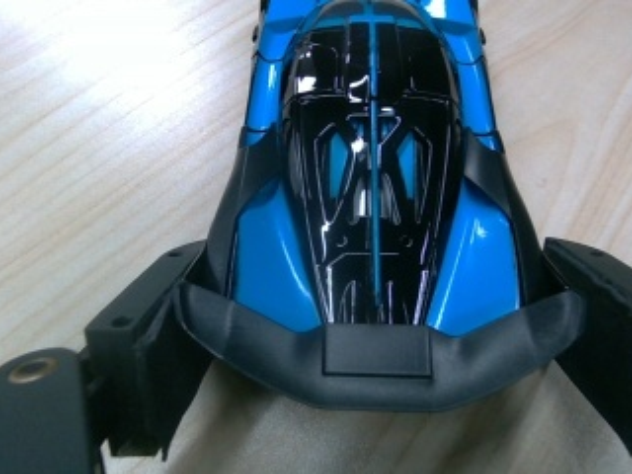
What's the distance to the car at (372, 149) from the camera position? Estimated at 7.6 cm.
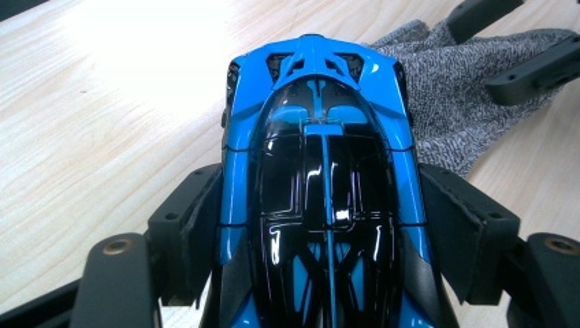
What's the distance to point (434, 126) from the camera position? Estimated at 19.0 cm.
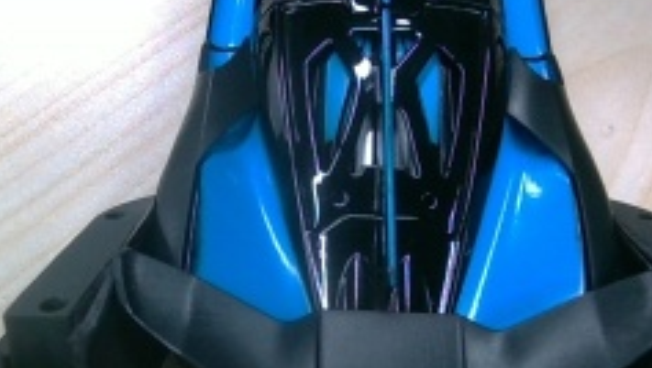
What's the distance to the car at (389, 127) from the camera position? Estimated at 7.4 cm.
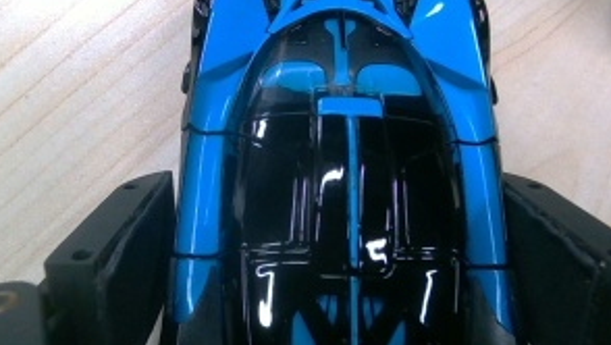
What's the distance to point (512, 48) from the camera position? Estimated at 13.1 cm.
